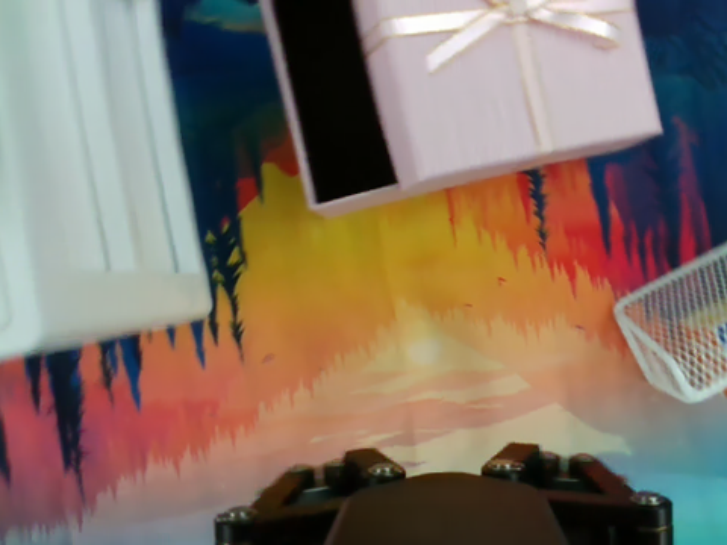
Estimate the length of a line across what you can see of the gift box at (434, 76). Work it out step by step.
Real size ≈ 20.2 cm
Endpoints: (287, 110), (638, 30)
Size in pixels = √((638 - 287)² + (110 - 30)²) = 360 px
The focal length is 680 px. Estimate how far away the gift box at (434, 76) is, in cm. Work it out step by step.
Distance from the camera = focal length · real size / size in pixels = 680 · 20.2 / 360 = 38.2 cm
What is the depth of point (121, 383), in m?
0.437
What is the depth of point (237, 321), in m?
0.439
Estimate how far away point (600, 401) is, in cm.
44.9
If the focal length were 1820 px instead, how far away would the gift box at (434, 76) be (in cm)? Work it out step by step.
Distance from the camera = focal length · real size / size in pixels = 1820 · 20.2 / 360 = 102.1 cm
